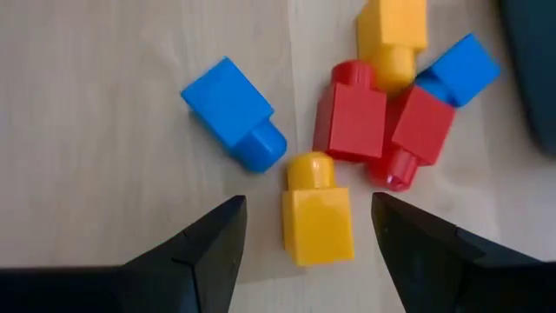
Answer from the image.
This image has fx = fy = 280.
Q1. Sideways distance, fingertips to the yellow block? Measure in metres.
A1. 0.008 m right

Q2. how far ahead of the gripper tips is the yellow block along its axis
Measure in metres.
A2. approx. 0.028 m

